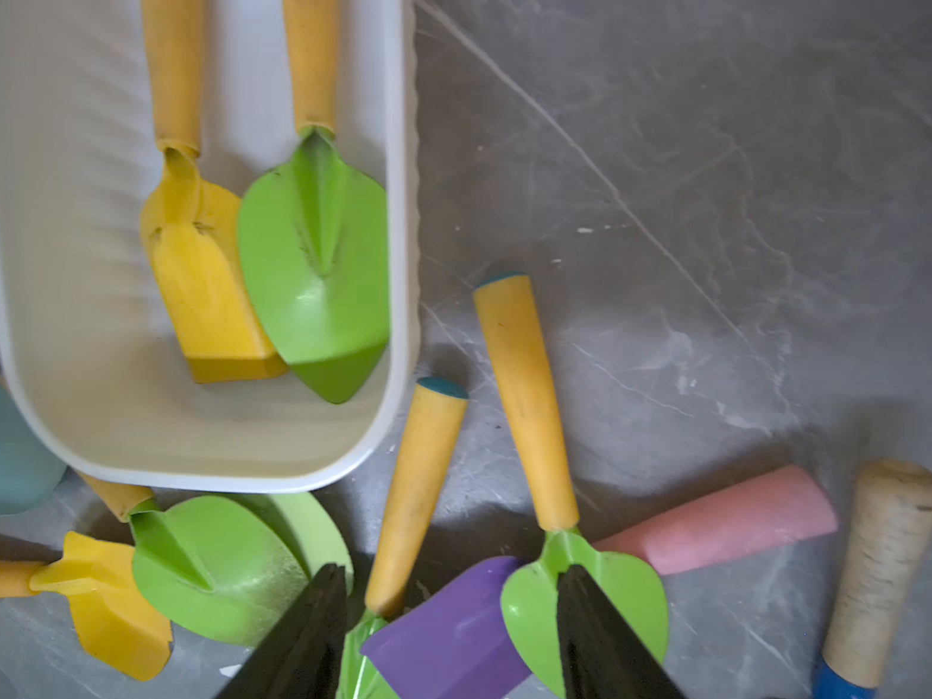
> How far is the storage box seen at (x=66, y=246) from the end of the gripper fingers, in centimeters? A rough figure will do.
20 centimeters
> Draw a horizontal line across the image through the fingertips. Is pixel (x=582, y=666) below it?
yes
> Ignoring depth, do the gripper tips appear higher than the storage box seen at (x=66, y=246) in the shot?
no
